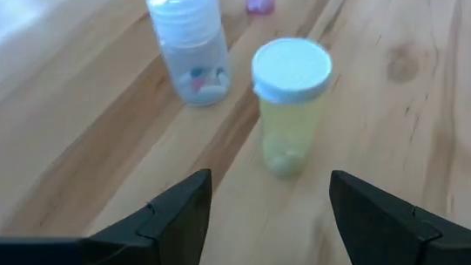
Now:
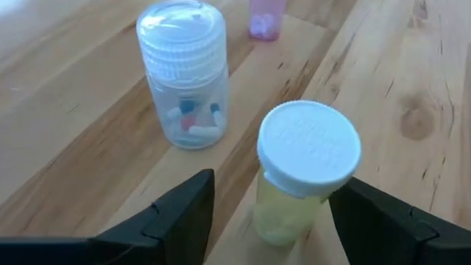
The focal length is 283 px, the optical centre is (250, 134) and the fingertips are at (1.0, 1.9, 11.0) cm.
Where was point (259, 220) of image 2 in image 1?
[265, 151]
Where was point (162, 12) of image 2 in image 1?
out of view
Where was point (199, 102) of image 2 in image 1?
[206, 65]
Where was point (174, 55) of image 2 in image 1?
[180, 17]
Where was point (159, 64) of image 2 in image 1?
[168, 28]
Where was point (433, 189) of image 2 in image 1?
[415, 121]
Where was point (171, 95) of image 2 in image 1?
[180, 55]
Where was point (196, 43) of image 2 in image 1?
[195, 7]
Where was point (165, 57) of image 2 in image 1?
[173, 20]
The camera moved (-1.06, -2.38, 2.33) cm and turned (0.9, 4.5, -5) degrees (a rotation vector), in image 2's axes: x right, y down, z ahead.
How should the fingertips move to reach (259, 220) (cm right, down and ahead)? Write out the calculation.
In image 1: (265, 151)
Lens distortion: small
Without the rotation = (265, 151) rotated by (-0.9, -4.5, 5) degrees = (241, 156)
Parallax in y = 156 − 220 = -64 px
Pixels from centre = 156 − 134 = 22 px
Depth = (focal length × move down − pixels from centre × move ahead) / parallax = (283 × (-2.38) − 22 × 2.33) / (-64) = (-673.54 − 51.26) / (-64) = -724.8 / (-64) = 11.3 cm
Right of the camera = (x − centre x) × depth / focal length = (259 − 250) × 11.3 / 283 = 0.4 cm
Down from the camera = (y − centre y) × depth / focal length = (220 − 134) × 11.3 / 283 = 3.4 cm
Offset = (right, down, depth) − fingertips = (0.4, 3.4, 11.3) − (1.0, 1.9, 11.0) = (-0.6, 1.5, 0.3) cm
Between the fingers? maybe
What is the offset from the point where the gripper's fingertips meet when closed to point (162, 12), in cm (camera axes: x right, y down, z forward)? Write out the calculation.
In image 1: out of view, so can't triangulate
Estimated depth ≈ 10.0 cm
Right of the camera = (x − centre x) × depth / focal length = (162 − 250) × 10.0 / 283 = -3.1 cm
Down from the camera = (y − centre y) × depth / focal length = (12 − 134) × 10.0 / 283 = -4.3 cm
Offset = (right, down, depth) − fingertips = (-3.1, -4.3, 10.0) − (1.0, 1.9, 11.0) = (-4.1, -6.2, -1.0) cm
Between the fingers? no
